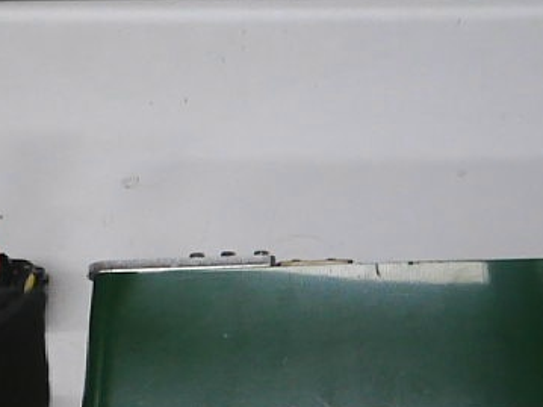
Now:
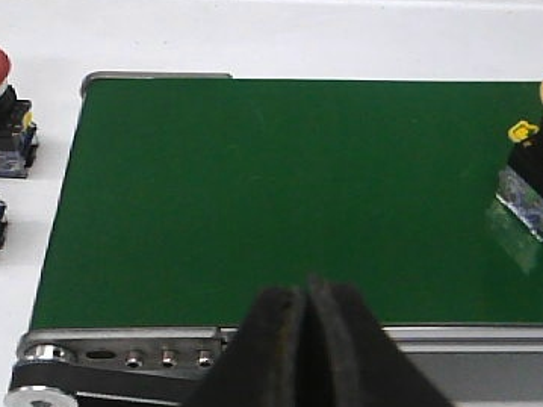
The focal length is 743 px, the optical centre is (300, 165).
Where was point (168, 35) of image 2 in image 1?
[188, 85]
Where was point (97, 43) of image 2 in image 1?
[101, 104]
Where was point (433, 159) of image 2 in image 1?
[536, 391]
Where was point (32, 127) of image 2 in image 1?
[35, 274]
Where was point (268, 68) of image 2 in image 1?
[315, 136]
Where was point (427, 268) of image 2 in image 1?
out of view
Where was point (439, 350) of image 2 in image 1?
out of view
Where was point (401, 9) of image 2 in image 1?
[483, 22]
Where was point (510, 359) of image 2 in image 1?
out of view
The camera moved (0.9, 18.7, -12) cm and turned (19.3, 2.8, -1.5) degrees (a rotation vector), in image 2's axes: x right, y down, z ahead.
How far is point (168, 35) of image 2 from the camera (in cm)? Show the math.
Same point in image 1: (188, 85)
Lens distortion: small
With the camera's turn undone = (188, 85) rotated by (-19.3, -2.8, 1.5) degrees = (146, 336)
Shift in y = 336 - 35 = 301 px
Pixels from centre = 336 - 165 = 171 px
Depth = (focal length * move down - pixels from centre * move ahead) / shift = (743 * 18.7 - 171 * (-12)) / 301 = (13894.1 - (-2052)) / 301 = 15946.1 / 301 = 53.0 cm
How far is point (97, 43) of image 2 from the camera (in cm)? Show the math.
Same point in image 1: (101, 104)
Lens distortion: small
With the camera's turn undone = (101, 104) rotated by (-19.3, -2.8, 1.5) degrees = (53, 354)
Shift in y = 354 - 43 = 311 px
Pixels from centre = 354 - 165 = 189 px
Depth = (focal length * move down - pixels from centre * move ahead) / shift = (743 * 18.7 - 189 * (-12)) / 311 = (13894.1 - (-2268)) / 311 = 16162.1 / 311 = 52.0 cm
